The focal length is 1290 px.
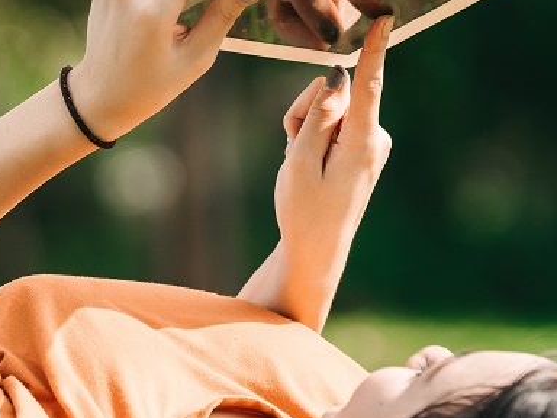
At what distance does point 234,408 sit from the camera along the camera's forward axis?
216cm

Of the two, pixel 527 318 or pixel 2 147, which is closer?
pixel 2 147

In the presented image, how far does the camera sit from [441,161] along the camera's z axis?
17.0 m

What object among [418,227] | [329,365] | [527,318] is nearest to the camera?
[329,365]

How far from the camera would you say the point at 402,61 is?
52.7ft

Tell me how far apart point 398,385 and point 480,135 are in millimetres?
15133

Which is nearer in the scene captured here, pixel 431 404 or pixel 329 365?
pixel 431 404

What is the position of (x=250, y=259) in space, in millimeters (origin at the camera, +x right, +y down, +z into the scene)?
(-371, 644, 16689)

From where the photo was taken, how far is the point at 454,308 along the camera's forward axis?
15418mm

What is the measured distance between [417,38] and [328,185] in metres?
13.4

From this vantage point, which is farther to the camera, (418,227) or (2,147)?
(418,227)

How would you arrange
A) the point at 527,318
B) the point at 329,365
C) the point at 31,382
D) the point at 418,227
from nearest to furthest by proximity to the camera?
1. the point at 31,382
2. the point at 329,365
3. the point at 527,318
4. the point at 418,227

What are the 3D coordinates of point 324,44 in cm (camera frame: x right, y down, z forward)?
(8, -29, 229)

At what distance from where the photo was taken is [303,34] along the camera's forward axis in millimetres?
2206

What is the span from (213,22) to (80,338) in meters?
0.53

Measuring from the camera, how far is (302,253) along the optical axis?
247 centimetres

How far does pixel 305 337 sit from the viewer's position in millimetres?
2376

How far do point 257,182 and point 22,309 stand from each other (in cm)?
1627

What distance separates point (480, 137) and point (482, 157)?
0.44 meters

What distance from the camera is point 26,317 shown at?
2.01 metres

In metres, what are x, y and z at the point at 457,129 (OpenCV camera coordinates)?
(2.24, -1.00, 16.75)

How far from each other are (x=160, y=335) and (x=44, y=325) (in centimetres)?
22

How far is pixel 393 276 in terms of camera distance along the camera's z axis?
16611 millimetres
